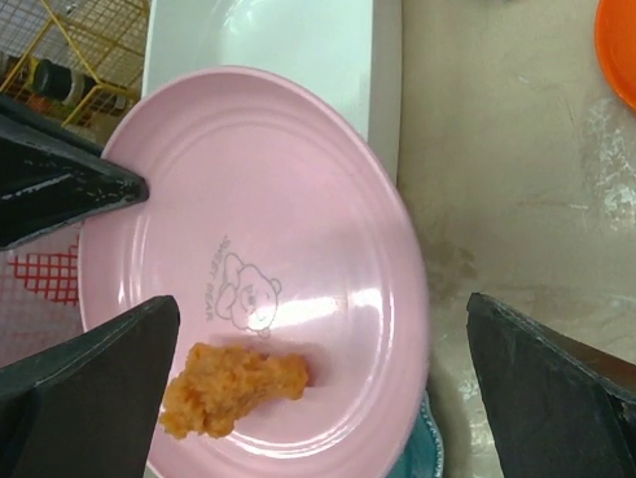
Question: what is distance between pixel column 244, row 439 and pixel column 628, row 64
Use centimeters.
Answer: 31.2 centimeters

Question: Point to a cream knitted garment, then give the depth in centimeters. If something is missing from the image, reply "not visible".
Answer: not visible

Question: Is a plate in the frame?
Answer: Yes

